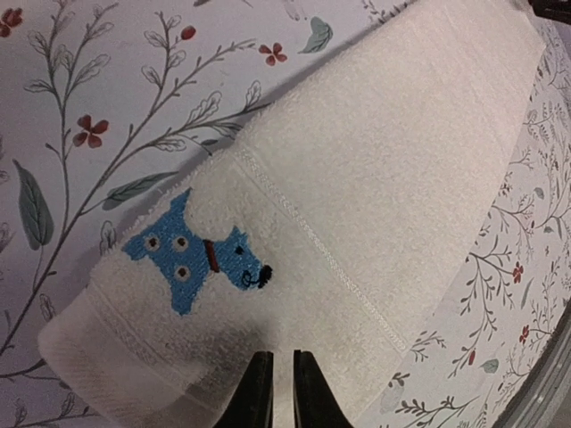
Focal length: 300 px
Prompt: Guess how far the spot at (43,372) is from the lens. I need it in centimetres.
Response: 8.1 cm.

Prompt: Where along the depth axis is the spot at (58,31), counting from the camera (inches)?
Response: 3.5 in.

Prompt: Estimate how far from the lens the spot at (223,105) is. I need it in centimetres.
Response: 11.4 cm.

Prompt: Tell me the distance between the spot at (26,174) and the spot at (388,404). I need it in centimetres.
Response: 19.7 cm.

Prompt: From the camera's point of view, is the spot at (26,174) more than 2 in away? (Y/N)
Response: Y.

